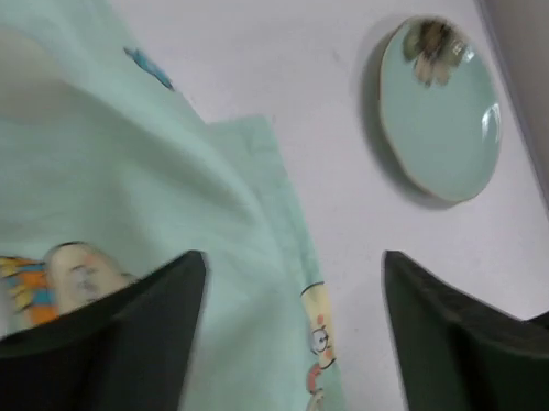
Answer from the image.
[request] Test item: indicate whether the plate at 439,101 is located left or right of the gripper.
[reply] I'm going with right.
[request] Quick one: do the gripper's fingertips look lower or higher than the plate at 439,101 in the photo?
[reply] In the photo, the gripper's fingertips appear lower than the plate at 439,101.
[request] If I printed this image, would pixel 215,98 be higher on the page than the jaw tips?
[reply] Yes.
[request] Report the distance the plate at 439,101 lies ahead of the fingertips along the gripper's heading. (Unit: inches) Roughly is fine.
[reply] I'd say 12 inches.
